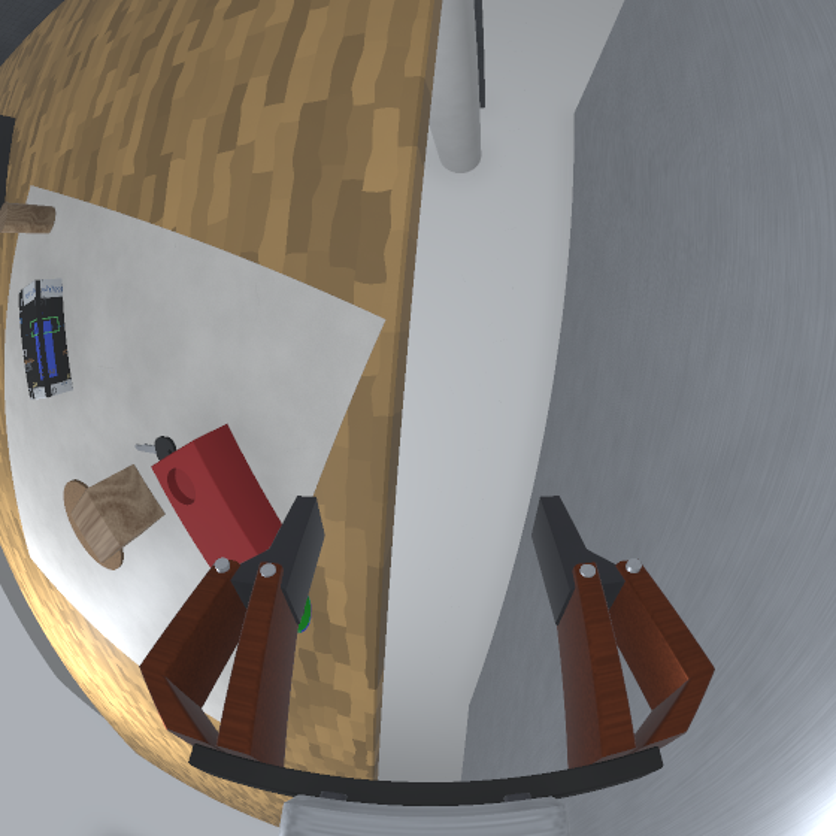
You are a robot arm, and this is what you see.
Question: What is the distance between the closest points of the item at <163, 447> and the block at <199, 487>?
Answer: 0.008 metres

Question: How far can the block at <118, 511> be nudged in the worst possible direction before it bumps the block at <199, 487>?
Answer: 0.057 metres

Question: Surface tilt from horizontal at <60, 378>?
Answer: 90°

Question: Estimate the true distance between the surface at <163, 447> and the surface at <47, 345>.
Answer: 0.148 metres

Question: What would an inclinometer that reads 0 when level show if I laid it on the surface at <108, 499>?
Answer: 90°

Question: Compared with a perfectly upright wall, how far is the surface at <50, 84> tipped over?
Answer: 90°

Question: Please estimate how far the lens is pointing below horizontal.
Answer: 72°

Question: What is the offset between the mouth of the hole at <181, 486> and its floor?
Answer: 0.007 metres

